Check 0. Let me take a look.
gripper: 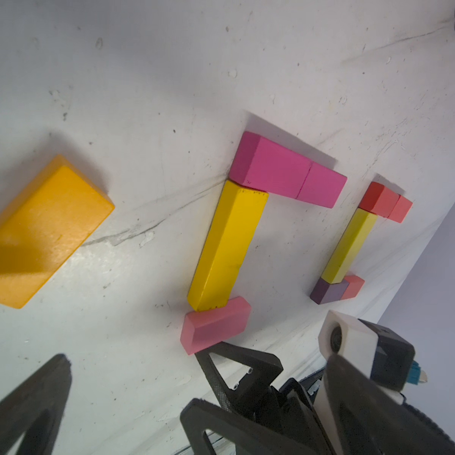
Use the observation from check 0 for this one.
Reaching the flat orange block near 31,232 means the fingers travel 2.6 inches to the left, 1.6 inches up and 1.1 inches forward.
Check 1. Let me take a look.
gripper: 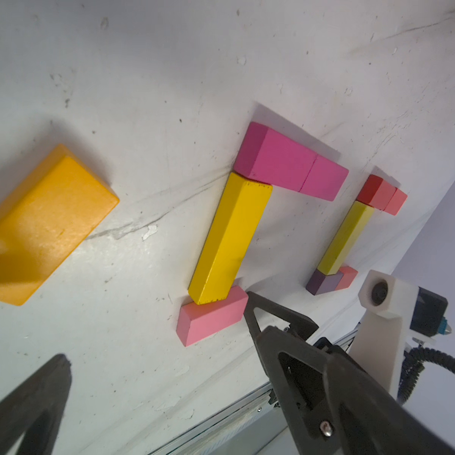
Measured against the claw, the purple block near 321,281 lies right.
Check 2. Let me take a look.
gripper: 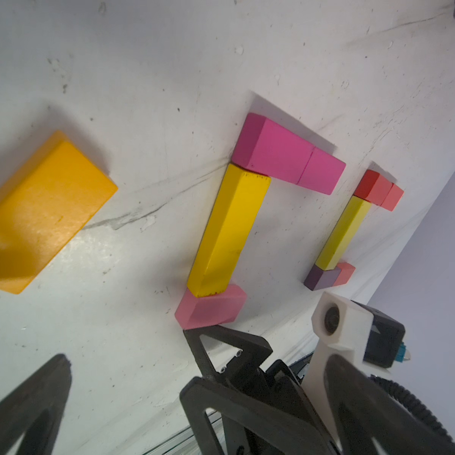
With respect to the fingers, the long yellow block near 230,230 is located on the right.
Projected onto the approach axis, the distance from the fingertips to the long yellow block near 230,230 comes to 3.4 inches.
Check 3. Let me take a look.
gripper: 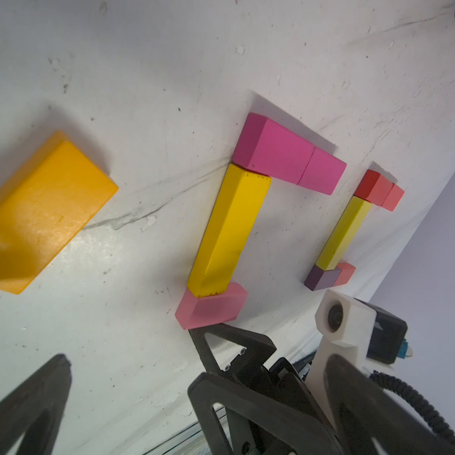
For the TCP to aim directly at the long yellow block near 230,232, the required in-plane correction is 0.8 inches to the right and 0.3 inches up.
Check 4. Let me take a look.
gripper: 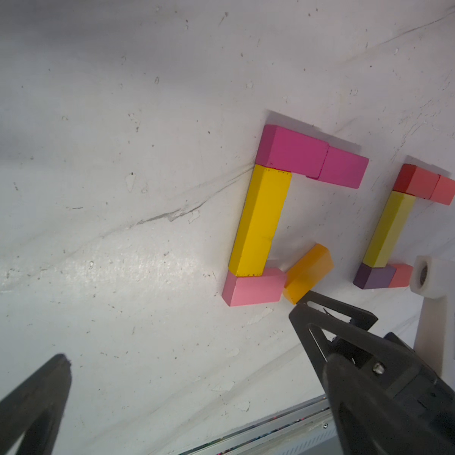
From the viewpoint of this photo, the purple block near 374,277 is 12.6 inches away.
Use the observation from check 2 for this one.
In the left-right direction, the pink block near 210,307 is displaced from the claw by 0.3 inches to the right.
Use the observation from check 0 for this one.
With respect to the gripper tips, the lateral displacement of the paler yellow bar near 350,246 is 6.7 inches to the right.
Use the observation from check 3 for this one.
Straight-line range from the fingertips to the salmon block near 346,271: 13.2 inches.
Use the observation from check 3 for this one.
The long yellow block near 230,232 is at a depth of 6.7 inches.
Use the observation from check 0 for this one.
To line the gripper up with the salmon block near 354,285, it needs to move 8.4 inches to the right.
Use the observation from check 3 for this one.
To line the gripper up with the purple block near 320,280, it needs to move 5.9 inches to the right.
